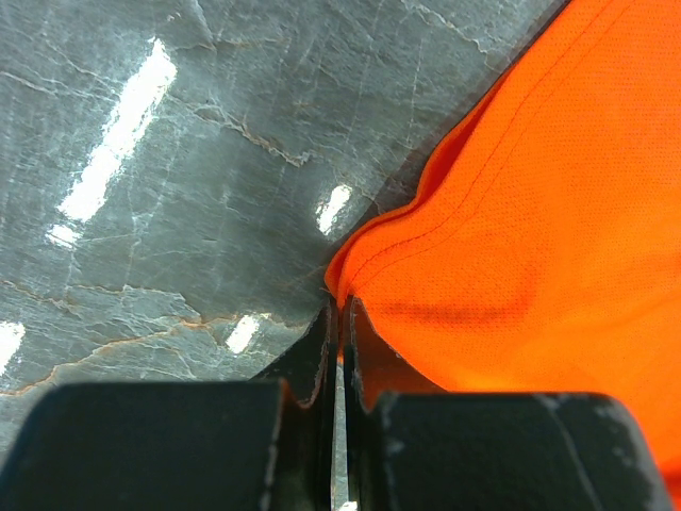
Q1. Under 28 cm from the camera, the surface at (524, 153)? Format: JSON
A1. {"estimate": true}

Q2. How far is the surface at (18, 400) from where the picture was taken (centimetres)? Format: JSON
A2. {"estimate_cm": 13.9}

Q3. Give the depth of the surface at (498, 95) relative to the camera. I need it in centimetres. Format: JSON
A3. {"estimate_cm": 13.4}

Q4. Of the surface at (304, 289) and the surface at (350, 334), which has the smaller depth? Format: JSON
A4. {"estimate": "surface at (350, 334)"}

